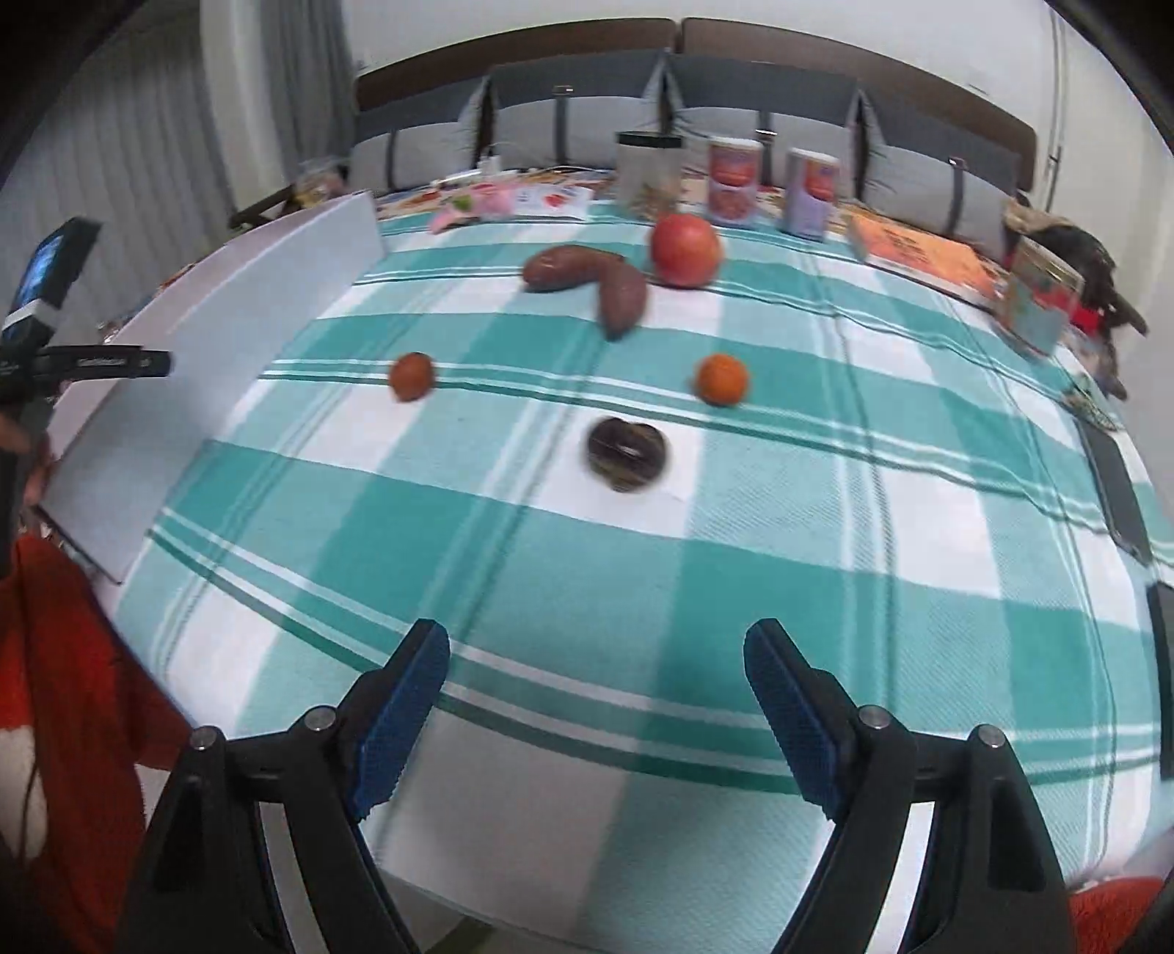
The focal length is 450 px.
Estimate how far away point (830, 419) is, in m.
0.243
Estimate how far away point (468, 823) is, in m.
0.126
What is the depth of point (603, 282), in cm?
30.4
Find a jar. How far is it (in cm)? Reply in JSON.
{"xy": [647, 173], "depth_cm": 44.2}
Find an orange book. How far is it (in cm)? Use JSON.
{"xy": [917, 254], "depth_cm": 40.0}
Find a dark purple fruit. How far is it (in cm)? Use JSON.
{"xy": [626, 454], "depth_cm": 19.8}
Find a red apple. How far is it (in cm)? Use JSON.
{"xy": [685, 247], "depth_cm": 31.3}
